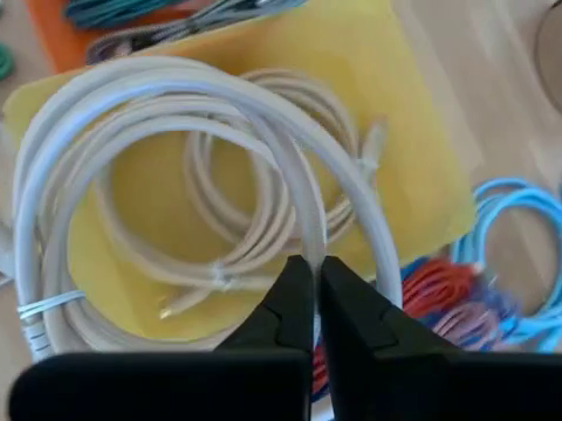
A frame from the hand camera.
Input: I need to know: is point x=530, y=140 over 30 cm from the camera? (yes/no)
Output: yes
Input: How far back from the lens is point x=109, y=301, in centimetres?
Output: ~27.1 cm
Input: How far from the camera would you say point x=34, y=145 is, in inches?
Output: ~4.6 in
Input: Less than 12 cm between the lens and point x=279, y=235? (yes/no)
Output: no
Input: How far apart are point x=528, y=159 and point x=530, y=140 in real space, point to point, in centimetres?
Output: ~1.9 cm
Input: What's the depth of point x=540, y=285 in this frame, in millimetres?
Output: ~342 mm
